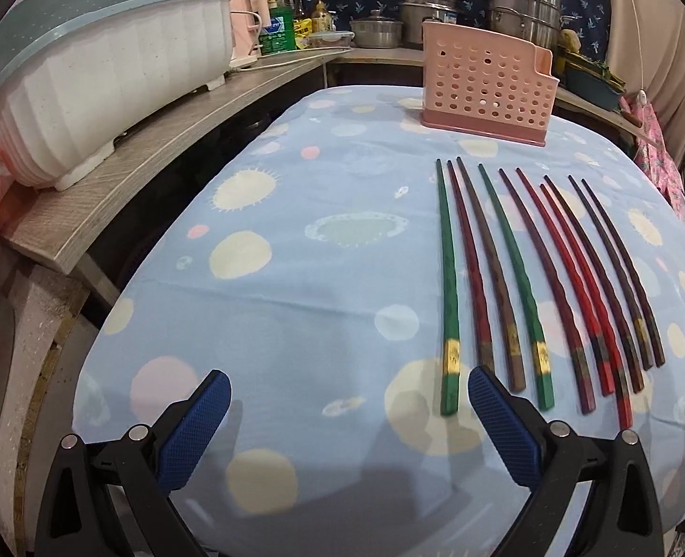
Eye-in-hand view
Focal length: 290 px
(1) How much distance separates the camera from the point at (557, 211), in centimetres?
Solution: around 20.8cm
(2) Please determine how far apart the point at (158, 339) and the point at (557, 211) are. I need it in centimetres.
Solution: around 33.4cm
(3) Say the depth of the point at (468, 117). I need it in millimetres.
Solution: around 308mm
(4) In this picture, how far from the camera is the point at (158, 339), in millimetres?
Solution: around 158mm
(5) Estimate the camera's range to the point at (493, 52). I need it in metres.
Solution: around 0.231m
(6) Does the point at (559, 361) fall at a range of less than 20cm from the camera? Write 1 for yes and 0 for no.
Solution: 1
